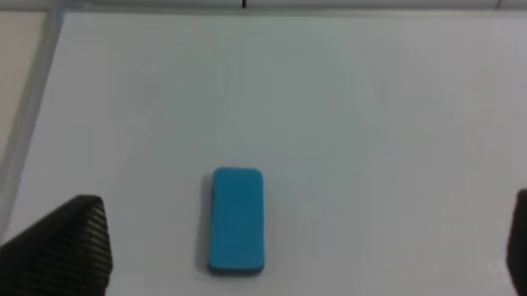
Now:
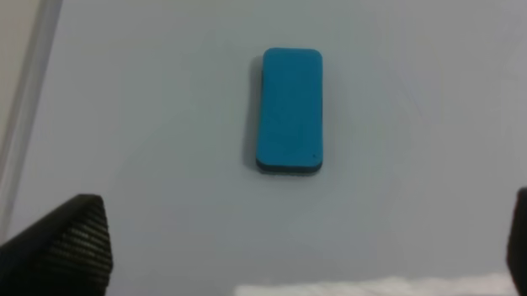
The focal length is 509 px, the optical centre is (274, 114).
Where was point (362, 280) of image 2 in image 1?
out of view
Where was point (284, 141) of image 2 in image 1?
[231, 247]
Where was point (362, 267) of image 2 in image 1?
out of view
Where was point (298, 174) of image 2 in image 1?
[244, 276]
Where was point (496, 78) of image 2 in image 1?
[404, 188]
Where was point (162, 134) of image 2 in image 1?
[123, 244]
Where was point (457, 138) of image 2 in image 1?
[375, 239]
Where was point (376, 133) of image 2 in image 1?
[309, 237]
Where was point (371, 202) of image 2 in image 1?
out of view
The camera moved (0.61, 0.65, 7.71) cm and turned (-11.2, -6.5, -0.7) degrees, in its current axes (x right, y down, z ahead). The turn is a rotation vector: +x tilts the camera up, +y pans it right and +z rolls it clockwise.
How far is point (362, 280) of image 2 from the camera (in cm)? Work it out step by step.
Match in image 1: out of view, so can't triangulate
Depth ≈ 32.4 cm
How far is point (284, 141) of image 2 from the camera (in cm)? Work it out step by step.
Match in image 1: (231, 247)
Lens distortion: small
With the camera's turn undone = (231, 247) rotated by (11.2, 6.5, 0.7) degrees = (288, 144)
Parallax in x = 288 − 284 = 4 px, too small to triangulate
Depth ≈ 35.9 cm
